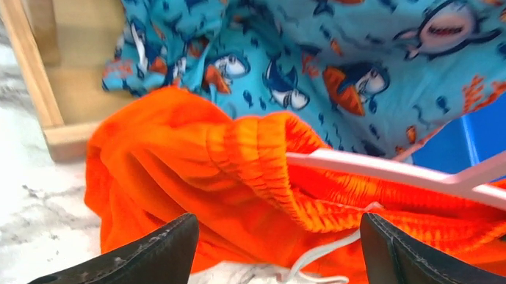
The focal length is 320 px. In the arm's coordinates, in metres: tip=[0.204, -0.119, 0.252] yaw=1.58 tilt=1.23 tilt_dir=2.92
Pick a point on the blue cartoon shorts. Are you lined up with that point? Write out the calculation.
Blue cartoon shorts: at (380, 67)
Going straight down, the gripper lands at: (168, 251)
Gap right in the image ≈ 0.136 m
Gap up in the image ≈ 0.165 m
Image right, in the arm's axes = (cos(yaw), sin(yaw)) = (cos(1.58), sin(1.58)) = (-0.009, 1.000)
Image up, in the arm's axes = (-sin(yaw), cos(yaw)) = (-1.000, -0.009)
Move = gap right × image right + gap up × image up = 0.136 × (-0.009, 1.000) + 0.165 × (-1.000, -0.009) = (-0.166, 0.135) m
Goal = tip + move = (0.204, -0.119) + (-0.166, 0.135) = (0.038, 0.016) m
Length of the move = √((-0.166)² + 0.135²) = 0.214 m
Lined up (within 0.02 m)? 0.214 ≥ 0.02, so no
